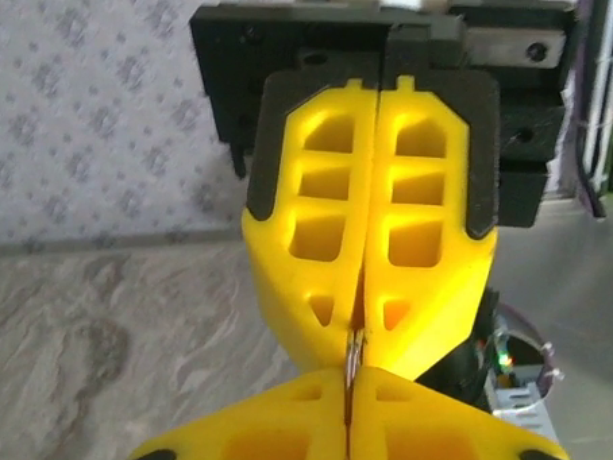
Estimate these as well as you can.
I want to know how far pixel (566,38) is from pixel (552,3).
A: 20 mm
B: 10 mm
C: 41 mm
B
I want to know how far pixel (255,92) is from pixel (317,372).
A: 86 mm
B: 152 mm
A
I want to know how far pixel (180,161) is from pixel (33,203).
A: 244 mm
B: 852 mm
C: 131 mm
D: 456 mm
A
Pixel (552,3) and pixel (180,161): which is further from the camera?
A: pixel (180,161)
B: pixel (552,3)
A
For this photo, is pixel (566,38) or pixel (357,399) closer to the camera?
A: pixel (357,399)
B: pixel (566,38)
A
